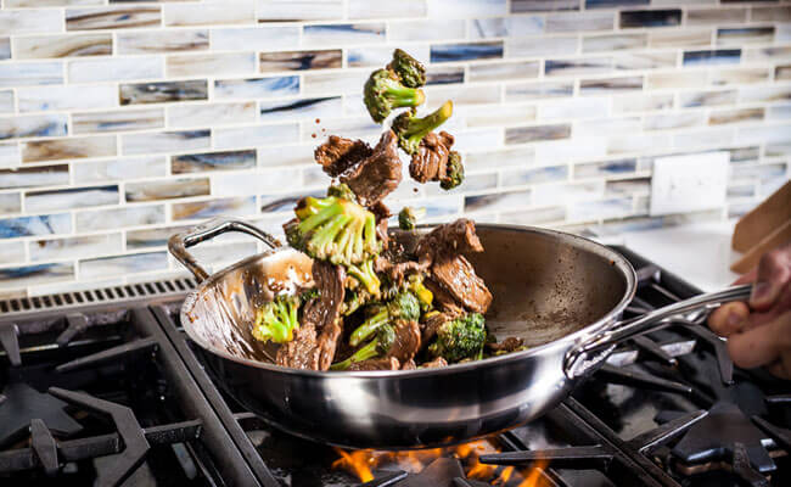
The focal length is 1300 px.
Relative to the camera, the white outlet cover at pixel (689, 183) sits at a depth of 156.7 centimeters.
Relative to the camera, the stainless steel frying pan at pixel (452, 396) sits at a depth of 88.4 centimeters.
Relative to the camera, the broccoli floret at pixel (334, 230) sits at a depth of 95.7 centimeters.
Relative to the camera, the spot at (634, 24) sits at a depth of 146.3 centimeters.
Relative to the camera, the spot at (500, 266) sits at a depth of 114.1 centimeters.
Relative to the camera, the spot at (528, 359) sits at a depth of 88.9 centimeters.
